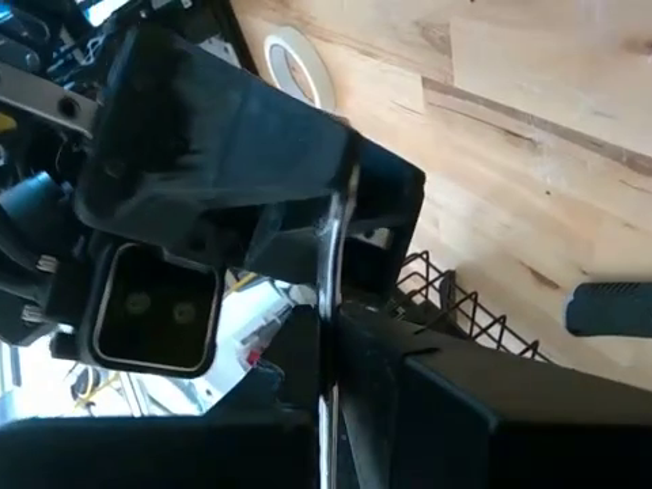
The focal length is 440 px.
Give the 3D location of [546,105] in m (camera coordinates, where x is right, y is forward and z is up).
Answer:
(0.117, 0.241, 0.074)

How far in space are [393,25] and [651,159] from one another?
0.177 metres

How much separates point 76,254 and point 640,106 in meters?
0.241

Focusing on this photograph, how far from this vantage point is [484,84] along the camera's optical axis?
269 millimetres

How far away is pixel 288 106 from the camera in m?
0.098

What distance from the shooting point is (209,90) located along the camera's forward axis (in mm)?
114

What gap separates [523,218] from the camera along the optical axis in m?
0.314

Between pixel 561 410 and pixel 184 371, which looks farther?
pixel 184 371

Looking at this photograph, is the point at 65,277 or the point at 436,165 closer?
the point at 65,277

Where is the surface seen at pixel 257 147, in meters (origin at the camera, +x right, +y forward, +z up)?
(-0.016, 0.101, 0.022)

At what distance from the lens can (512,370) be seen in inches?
2.47

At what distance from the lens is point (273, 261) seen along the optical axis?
15.0cm

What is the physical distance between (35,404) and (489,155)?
11.851 feet

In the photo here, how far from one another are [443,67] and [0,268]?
26.8cm

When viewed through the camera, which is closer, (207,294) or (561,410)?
(561,410)

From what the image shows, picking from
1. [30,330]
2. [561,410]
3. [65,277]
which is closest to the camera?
[561,410]

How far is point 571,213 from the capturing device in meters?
0.274

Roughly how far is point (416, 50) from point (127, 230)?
0.811 feet

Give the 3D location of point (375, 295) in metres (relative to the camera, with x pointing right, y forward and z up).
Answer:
(0.022, 0.197, -0.023)

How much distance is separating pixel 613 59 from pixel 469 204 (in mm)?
168

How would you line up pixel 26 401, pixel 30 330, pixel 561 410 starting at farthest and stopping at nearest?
pixel 26 401 > pixel 30 330 > pixel 561 410

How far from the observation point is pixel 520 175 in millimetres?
291

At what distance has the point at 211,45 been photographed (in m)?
0.555
